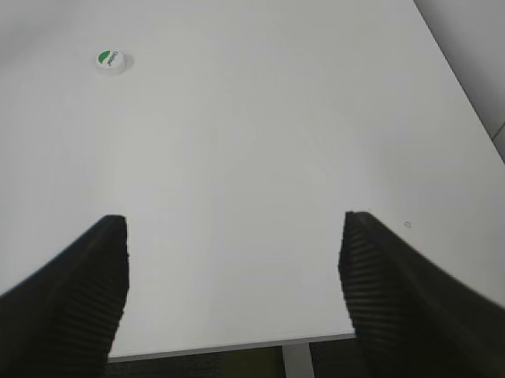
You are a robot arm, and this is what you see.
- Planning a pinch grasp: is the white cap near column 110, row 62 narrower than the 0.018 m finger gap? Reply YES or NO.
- NO.
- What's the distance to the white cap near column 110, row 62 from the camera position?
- Approx. 16.9 in.
